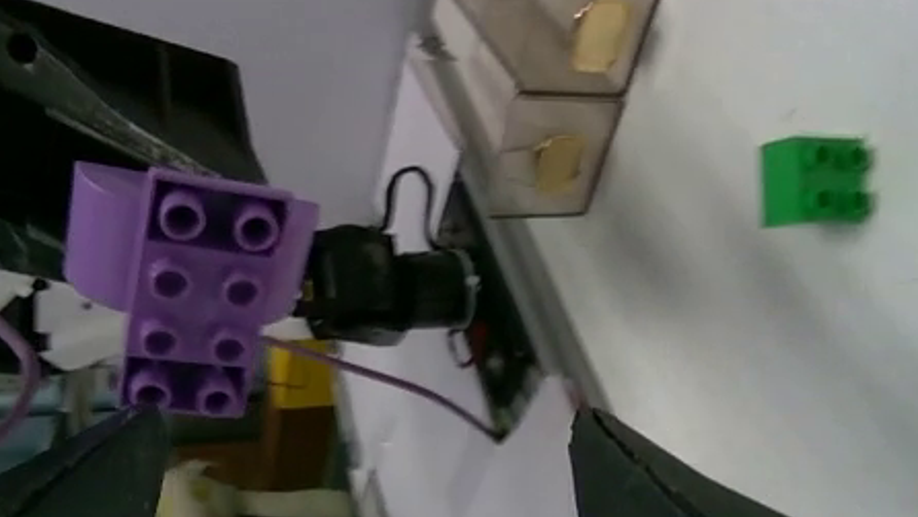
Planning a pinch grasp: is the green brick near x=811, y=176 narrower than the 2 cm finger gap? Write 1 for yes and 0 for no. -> 0
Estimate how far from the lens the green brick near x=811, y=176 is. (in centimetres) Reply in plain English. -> The green brick near x=811, y=176 sits 29.1 cm from the camera.
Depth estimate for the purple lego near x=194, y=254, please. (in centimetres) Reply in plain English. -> The purple lego near x=194, y=254 sits 17.9 cm from the camera.
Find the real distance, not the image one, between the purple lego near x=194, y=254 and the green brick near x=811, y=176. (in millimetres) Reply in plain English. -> A straight line from the purple lego near x=194, y=254 to the green brick near x=811, y=176 would be 228 mm long.
